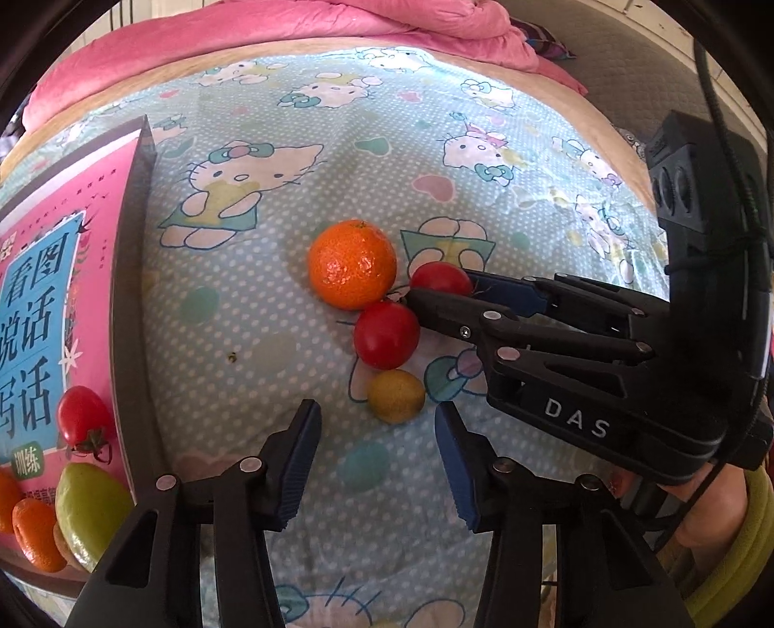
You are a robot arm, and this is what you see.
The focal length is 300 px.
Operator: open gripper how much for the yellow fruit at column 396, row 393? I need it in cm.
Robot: 2.4 centimetres
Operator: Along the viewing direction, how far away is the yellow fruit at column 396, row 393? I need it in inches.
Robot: 4.8 inches
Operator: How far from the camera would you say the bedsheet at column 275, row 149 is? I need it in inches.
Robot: 7.2 inches
